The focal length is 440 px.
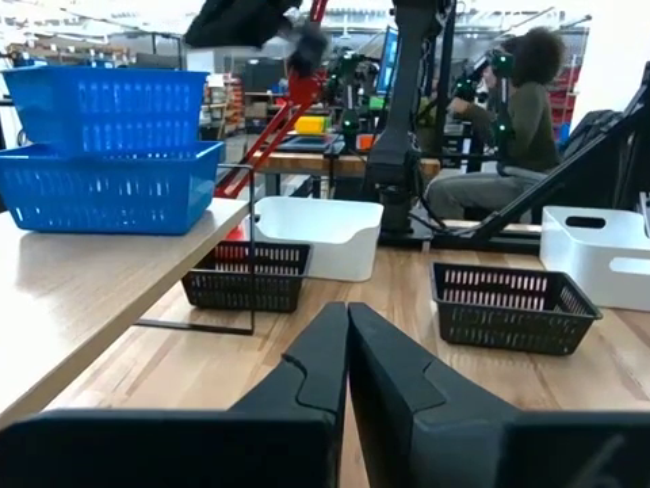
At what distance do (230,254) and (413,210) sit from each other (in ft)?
1.189

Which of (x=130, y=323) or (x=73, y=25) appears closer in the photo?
(x=130, y=323)

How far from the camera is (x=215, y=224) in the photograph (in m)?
0.363

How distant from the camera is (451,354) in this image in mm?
451

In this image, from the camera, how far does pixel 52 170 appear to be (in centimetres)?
33.1

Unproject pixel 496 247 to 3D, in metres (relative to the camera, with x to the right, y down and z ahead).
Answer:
(0.286, 0.006, 0.739)

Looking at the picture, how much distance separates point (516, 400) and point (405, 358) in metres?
0.368

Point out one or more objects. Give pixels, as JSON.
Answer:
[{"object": "person", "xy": [527, 100]}]

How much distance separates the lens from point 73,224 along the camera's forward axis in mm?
346

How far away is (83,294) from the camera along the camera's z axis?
241 mm

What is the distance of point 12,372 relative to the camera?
0.175 metres

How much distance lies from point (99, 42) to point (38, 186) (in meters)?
3.983

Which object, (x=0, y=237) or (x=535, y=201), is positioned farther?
(x=535, y=201)

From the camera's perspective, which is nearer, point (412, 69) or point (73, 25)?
point (412, 69)

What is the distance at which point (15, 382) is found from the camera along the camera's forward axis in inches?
6.64

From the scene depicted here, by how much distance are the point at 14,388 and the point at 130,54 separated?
414.7cm

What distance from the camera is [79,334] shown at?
0.669ft

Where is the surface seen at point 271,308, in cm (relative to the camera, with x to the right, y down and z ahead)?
(-6.3, 7.6, 51.6)
